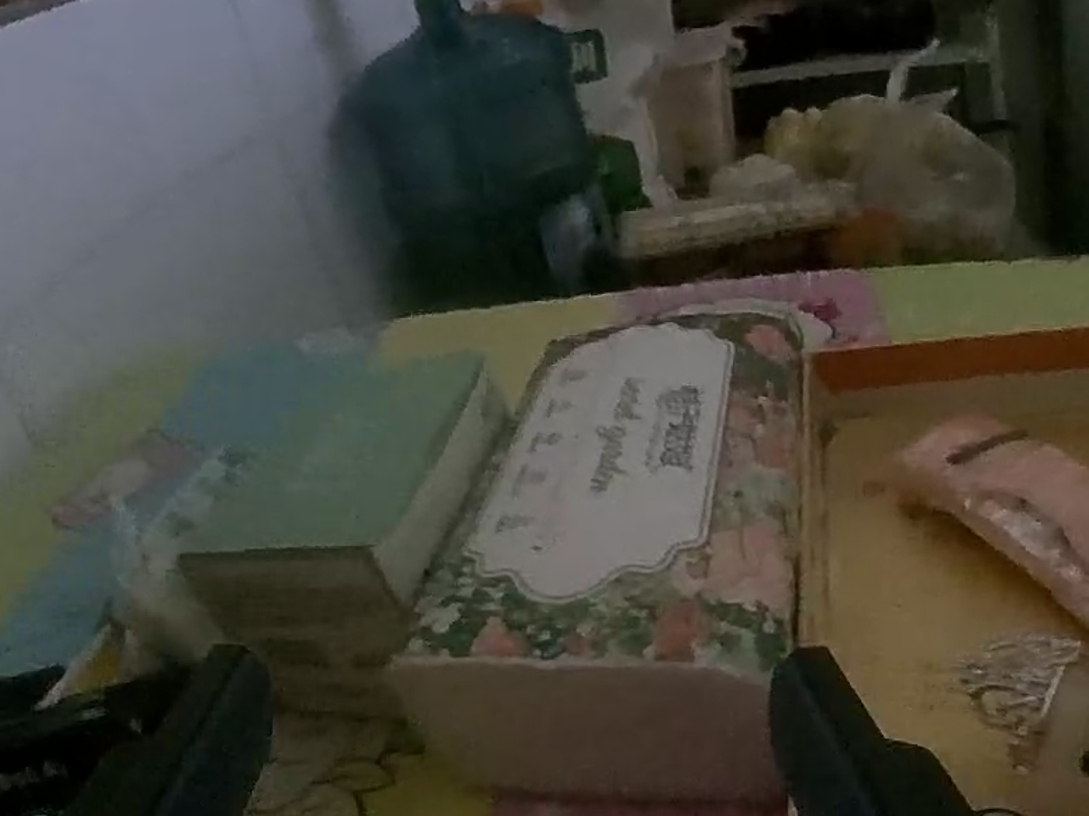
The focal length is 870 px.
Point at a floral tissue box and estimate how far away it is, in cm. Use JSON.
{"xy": [604, 619], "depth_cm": 16.7}
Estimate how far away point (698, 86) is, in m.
1.260
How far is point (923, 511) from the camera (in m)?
0.238
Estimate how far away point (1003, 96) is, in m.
1.645
